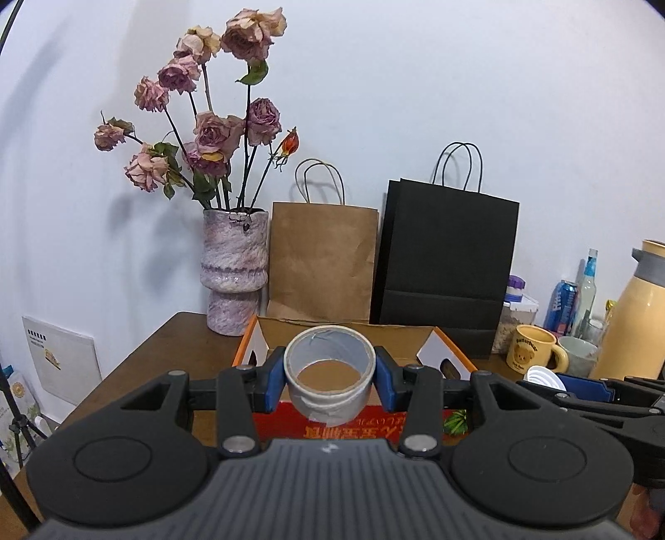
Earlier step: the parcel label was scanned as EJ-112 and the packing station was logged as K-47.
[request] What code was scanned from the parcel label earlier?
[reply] The parcel label was scanned as EJ-112.
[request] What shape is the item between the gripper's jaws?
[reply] A round, hollow ring
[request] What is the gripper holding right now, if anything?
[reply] It is holding a roll of whitish tape between its two jaws.
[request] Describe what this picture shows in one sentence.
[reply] A black gripper is in front of a wooden table against a white wall, with a vase of dried-looking flowers, paper bags, an open cardboard box, a mug and some bottles on the table.
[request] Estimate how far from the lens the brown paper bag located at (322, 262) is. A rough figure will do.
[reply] I'd estimate 59 cm.
